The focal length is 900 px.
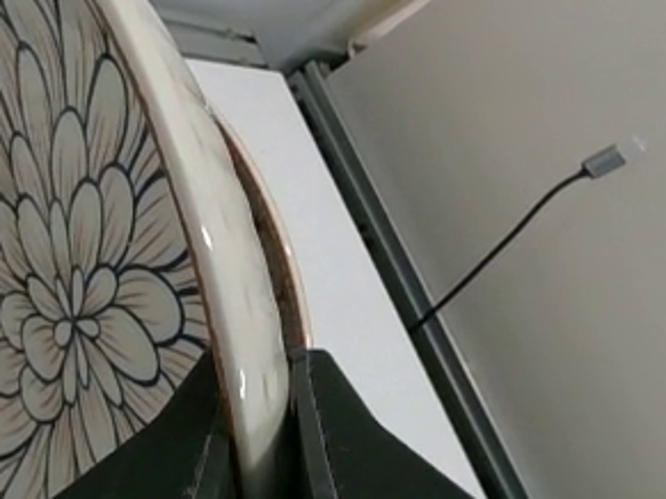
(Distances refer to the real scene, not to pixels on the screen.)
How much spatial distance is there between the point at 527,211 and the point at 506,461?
9.87 inches

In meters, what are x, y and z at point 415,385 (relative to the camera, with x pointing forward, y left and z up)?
(0.700, -0.062, -0.104)

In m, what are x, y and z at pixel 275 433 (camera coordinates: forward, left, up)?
(0.109, 0.007, -0.022)

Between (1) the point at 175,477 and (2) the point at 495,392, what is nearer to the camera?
(1) the point at 175,477

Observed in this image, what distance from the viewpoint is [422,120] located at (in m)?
0.928

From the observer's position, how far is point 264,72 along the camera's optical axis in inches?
29.41

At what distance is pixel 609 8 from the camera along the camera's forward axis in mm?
823

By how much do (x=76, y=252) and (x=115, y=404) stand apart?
0.033 m

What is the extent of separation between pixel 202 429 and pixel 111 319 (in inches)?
3.44

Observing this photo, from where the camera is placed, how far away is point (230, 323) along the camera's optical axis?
4.15 inches

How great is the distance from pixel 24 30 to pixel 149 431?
105 millimetres

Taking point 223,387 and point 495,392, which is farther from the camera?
point 495,392

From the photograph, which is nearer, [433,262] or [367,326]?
[367,326]

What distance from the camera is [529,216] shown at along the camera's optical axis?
0.839 m

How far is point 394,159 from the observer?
0.947 metres

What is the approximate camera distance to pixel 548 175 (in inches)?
34.29

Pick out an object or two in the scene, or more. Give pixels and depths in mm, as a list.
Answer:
- petal-patterned plate (21,262): 201 mm

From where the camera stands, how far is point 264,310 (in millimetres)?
110
